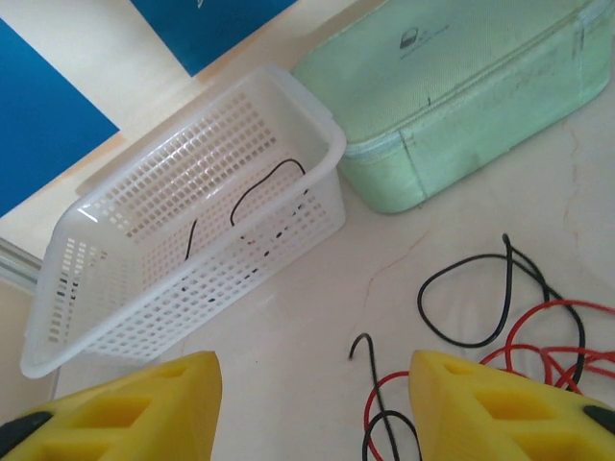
> Tell me the gap between the fingertips and the mint-green case at (434, 85). Reply in plain English.
The mint-green case at (434, 85) is 281 mm away.
> how far is the white basket at (120, 292) away from the gripper tips
Reply in plain English.
That's about 442 mm.
